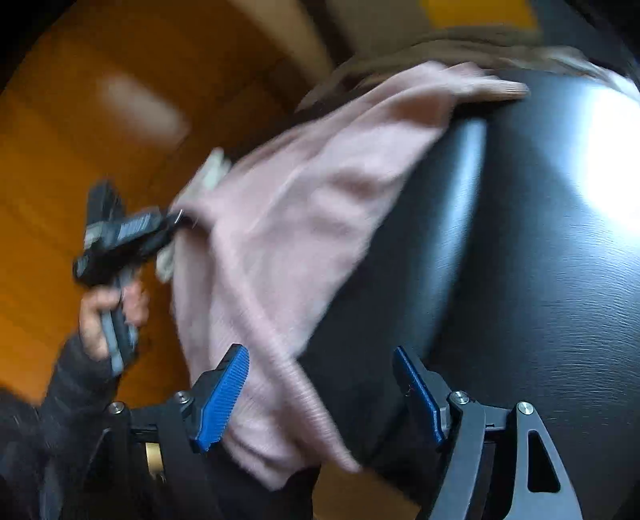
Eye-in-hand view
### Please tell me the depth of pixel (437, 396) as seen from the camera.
about 7.0 cm

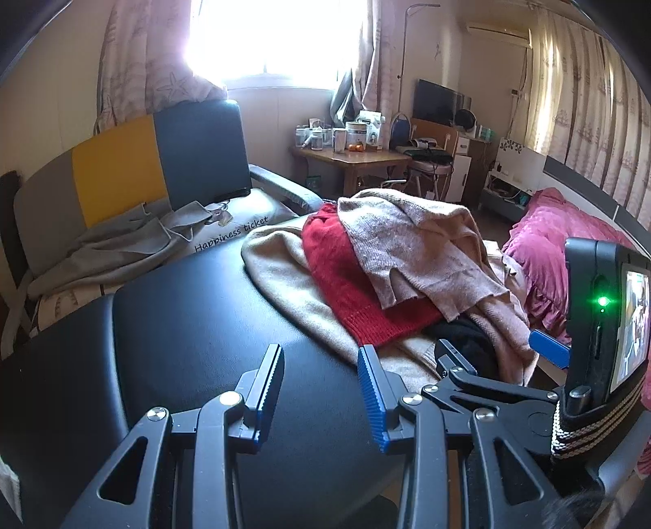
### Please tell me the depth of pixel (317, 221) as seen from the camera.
about 48.2 cm

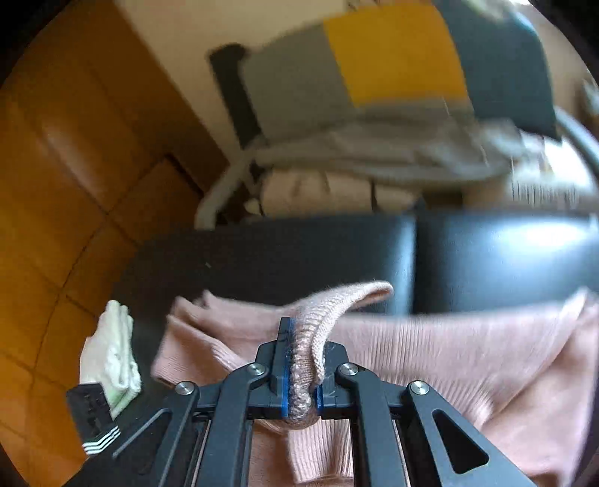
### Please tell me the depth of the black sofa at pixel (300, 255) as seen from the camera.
about 29.2 cm

